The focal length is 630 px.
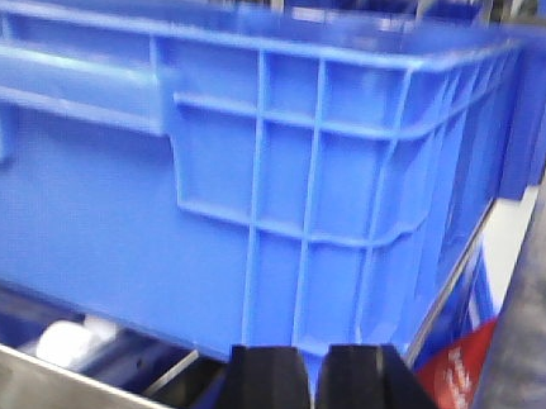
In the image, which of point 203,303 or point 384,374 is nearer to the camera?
point 384,374

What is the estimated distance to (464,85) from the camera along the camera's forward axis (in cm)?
33.3

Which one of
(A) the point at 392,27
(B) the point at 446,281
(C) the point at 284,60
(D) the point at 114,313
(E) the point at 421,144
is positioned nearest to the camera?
(C) the point at 284,60

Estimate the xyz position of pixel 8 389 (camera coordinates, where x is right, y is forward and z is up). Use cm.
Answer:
(-11.8, 28.8, -8.3)

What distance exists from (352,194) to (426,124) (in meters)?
0.043

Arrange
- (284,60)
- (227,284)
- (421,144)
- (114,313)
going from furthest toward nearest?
1. (114,313)
2. (227,284)
3. (421,144)
4. (284,60)

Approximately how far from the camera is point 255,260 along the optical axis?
28.5 cm

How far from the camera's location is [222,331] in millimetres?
310

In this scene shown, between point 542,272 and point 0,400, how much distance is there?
0.342m

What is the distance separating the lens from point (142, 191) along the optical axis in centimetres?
30.8

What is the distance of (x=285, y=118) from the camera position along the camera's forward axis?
0.256 metres

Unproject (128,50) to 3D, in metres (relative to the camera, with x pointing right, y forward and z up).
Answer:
(-0.063, 0.283, 0.068)

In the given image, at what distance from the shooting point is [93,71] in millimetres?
276

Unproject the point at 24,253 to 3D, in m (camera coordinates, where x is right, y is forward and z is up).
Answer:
(-0.137, 0.358, -0.028)

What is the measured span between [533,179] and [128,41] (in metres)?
0.528

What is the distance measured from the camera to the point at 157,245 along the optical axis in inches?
12.34

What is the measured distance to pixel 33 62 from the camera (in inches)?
11.43

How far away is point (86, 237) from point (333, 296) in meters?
0.137

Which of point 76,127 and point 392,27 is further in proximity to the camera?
point 392,27

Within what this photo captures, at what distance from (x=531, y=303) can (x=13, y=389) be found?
11.51 inches

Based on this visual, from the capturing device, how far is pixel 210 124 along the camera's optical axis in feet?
0.906

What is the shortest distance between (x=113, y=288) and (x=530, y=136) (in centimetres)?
46.5
